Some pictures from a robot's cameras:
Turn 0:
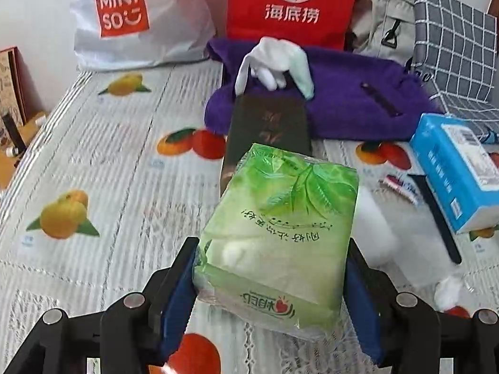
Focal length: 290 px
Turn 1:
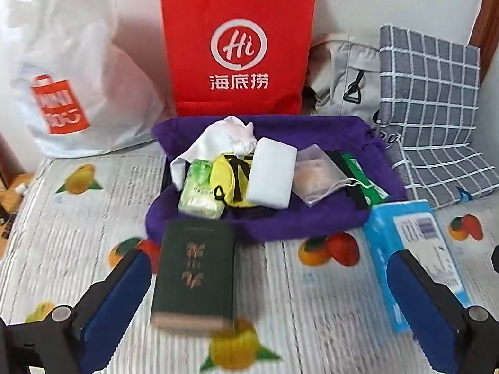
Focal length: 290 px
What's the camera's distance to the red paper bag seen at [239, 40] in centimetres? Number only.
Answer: 40.7
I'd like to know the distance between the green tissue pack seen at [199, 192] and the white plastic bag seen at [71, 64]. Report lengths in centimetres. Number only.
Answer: 24.5
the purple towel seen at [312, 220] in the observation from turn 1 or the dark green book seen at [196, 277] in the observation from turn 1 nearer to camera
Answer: dark green book
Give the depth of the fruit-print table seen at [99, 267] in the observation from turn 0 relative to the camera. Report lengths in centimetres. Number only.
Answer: 21.7
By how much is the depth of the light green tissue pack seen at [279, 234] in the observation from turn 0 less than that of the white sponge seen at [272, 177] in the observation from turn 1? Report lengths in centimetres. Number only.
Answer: 25.7
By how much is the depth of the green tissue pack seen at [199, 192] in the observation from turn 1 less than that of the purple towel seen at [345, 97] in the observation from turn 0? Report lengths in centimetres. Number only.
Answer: 7.9
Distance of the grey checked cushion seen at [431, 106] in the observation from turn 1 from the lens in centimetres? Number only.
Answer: 46.5
